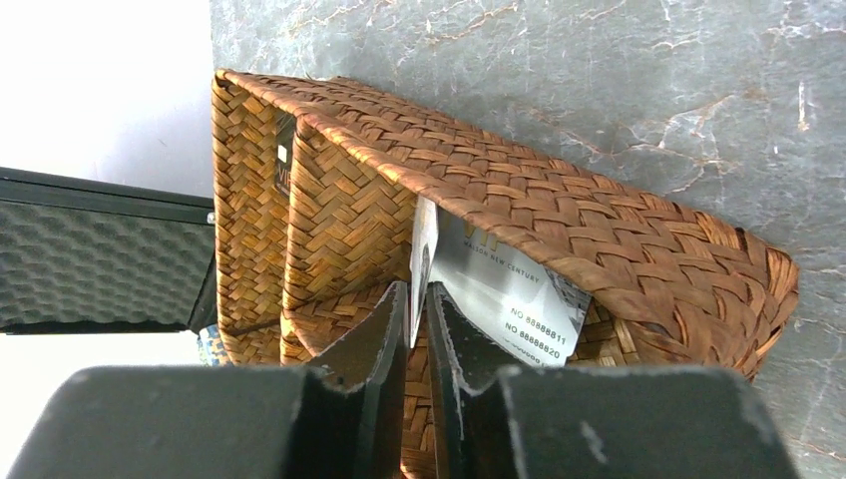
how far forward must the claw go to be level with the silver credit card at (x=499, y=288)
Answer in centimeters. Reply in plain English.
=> The remaining forward travel before the fingers are even with the silver credit card at (x=499, y=288) is 0.8 centimetres.
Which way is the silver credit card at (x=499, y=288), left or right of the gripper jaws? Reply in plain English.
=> With respect to the fingers, the silver credit card at (x=499, y=288) is located on the right.
